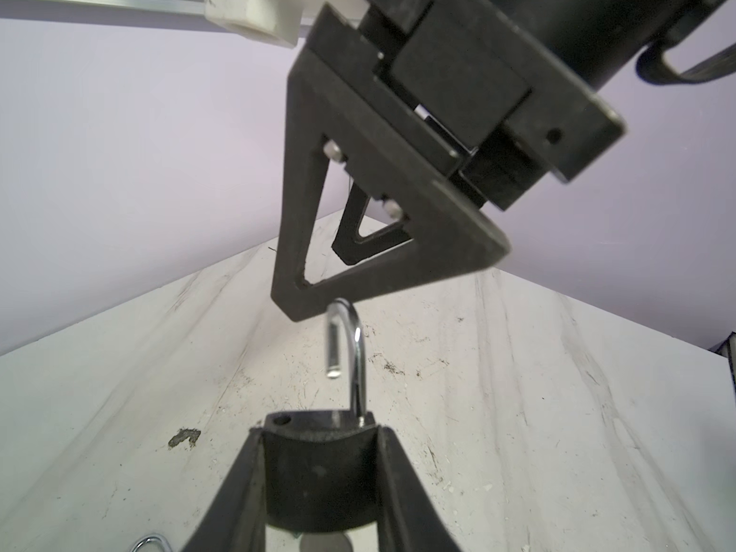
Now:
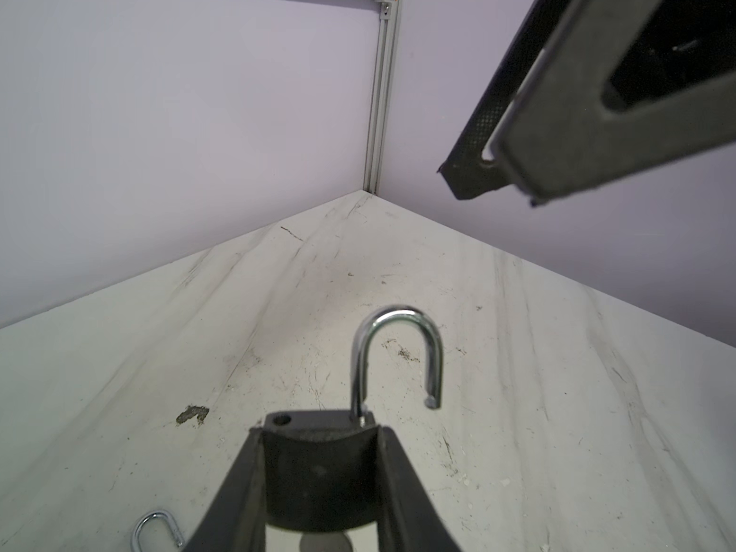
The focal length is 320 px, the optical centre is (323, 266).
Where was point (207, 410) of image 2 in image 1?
[198, 432]
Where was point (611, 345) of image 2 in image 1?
[585, 350]
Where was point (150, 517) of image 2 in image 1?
[144, 541]
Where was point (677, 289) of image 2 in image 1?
[644, 294]
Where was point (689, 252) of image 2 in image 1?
[652, 259]
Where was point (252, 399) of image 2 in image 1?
[243, 419]
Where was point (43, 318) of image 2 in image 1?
[33, 348]
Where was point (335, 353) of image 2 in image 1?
[323, 370]
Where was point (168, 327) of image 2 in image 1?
[159, 352]
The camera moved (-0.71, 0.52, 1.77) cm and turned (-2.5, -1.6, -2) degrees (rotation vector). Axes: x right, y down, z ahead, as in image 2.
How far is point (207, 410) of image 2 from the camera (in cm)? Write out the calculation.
In image 1: (198, 432)
Lens distortion: small, but non-square pixels can throw off triangulation
Depth by eye ~ 33.8 cm
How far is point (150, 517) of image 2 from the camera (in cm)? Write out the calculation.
In image 1: (144, 541)
Lens distortion: small, but non-square pixels can throw off triangulation
Depth by eye ~ 26.1 cm
